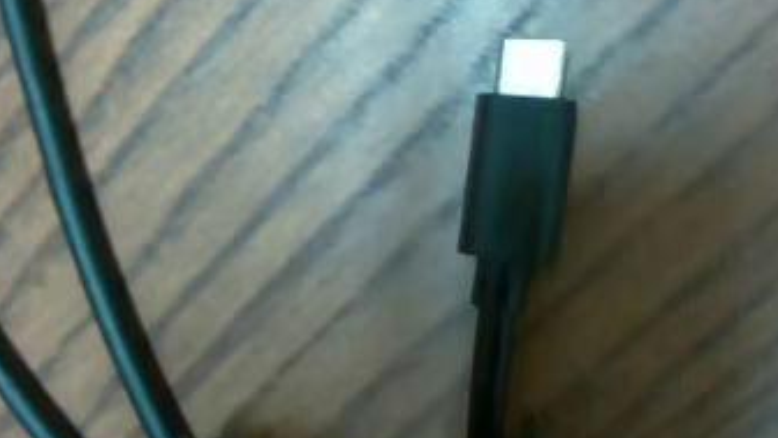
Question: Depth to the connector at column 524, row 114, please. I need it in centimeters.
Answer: It's about 9.3 centimeters away.

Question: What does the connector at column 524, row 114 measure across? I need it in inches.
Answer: 0.5 inches or so.

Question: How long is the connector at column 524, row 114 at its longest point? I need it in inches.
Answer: I make the connector at column 524, row 114 about 1.1 inches.

